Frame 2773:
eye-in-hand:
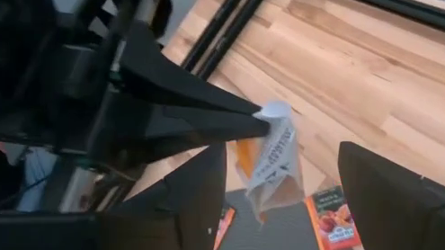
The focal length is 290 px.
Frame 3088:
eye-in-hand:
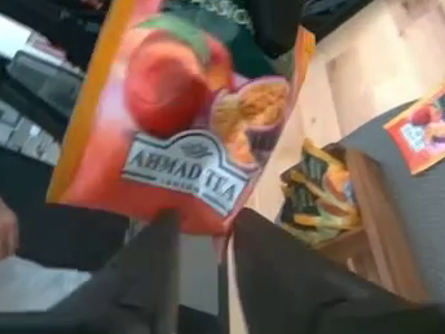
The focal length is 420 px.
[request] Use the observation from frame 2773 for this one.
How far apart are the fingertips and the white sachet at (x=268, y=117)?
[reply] 0.035 m.
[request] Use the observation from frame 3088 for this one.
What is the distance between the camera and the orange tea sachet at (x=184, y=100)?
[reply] 0.104 m.
